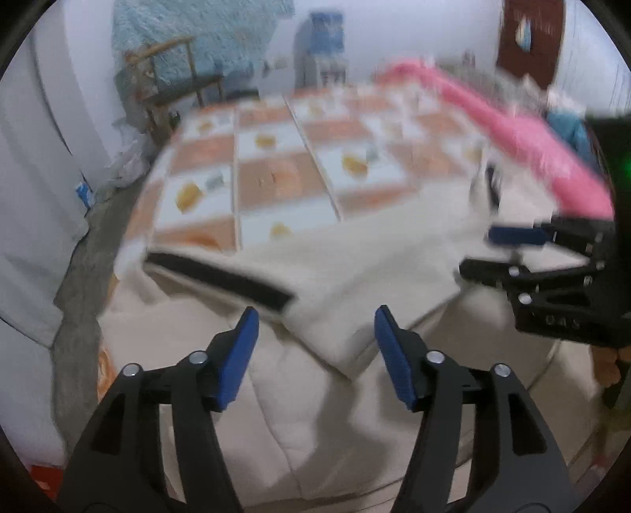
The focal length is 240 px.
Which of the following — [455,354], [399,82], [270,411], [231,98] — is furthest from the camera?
[231,98]

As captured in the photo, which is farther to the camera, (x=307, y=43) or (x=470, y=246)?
(x=307, y=43)

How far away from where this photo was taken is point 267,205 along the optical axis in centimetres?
23.7

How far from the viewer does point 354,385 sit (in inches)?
4.85

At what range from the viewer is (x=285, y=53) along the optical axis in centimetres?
139.5

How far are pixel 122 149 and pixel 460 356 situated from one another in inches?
70.60

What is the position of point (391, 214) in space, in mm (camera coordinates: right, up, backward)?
(64, 32, -198)

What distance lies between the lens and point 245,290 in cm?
14.3

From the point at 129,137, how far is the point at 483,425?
196.4cm

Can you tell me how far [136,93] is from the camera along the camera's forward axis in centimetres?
102.5

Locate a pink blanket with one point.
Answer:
(525,138)

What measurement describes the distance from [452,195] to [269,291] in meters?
0.196

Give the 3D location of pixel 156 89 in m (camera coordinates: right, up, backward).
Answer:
(-1.135, 1.155, -1.143)

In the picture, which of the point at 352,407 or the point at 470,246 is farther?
the point at 470,246

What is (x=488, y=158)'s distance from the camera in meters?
0.290

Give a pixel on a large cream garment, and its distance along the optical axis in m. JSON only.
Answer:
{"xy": [355, 268], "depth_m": 0.156}

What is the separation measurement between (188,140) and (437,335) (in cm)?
42.3

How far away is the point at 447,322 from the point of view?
14.8 centimetres

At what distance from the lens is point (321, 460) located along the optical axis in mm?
95
